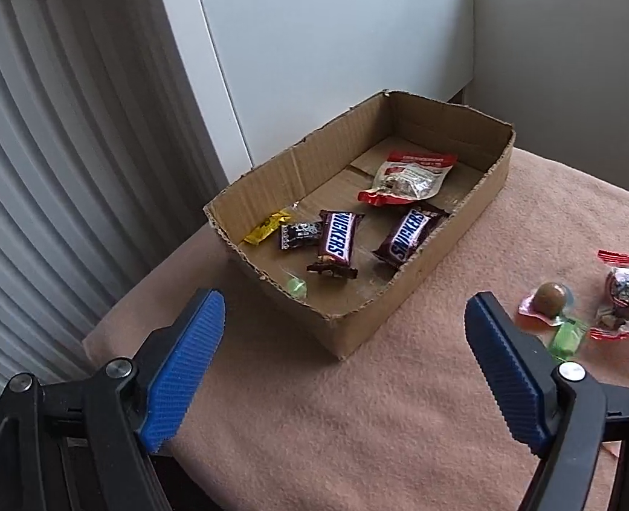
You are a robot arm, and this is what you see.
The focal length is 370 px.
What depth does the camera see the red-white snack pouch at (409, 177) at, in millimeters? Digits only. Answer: 334
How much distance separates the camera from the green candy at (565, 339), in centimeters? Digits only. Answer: 22.0
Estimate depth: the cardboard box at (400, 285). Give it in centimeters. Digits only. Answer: 23.9
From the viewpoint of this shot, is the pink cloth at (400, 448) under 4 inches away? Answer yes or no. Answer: no
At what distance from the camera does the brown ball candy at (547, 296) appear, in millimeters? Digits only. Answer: 235
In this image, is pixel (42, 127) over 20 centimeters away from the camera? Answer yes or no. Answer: yes
